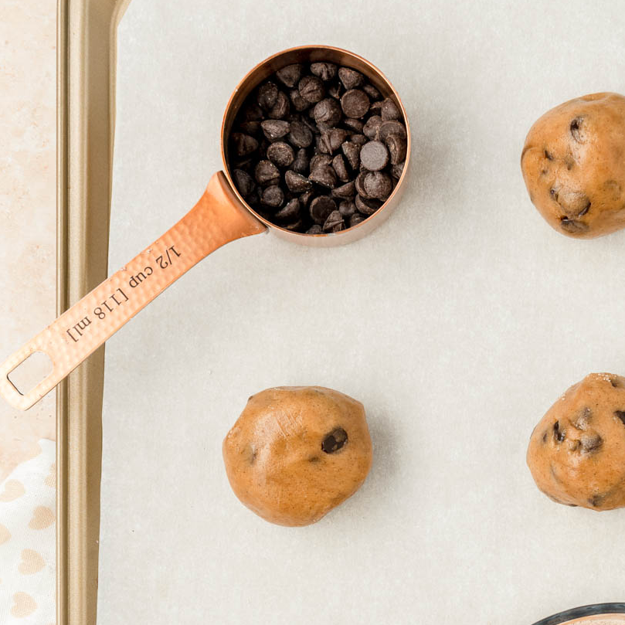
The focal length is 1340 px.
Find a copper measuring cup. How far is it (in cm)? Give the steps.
Position in the image: (185, 243)
Edge pixels: (7, 397), (382, 76)
Size in pixels = √((382 − 7)² + (397 − 76)²) = 494 px
Actual size ≈ 17.7 cm
Depth = focal length × actual size / size in pixels = 1340 × 17.7 / 494 = 48.0 cm
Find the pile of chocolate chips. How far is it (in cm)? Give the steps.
Position in the image: (317, 147)
Edge pixels: (232, 175), (403, 121)
Size in pixels = √((403 − 232)² + (175 − 121)²) = 179 px
Actual size ≈ 6.5 cm
Depth = focal length × actual size / size in pixels = 1340 × 6.5 / 179 = 48.7 cm
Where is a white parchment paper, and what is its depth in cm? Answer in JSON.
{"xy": [436, 429], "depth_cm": 50.6}
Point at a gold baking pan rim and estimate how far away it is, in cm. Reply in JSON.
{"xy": [83, 261], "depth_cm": 49.9}
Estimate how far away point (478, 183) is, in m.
0.507
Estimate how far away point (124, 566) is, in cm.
50.3
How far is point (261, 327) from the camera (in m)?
0.506
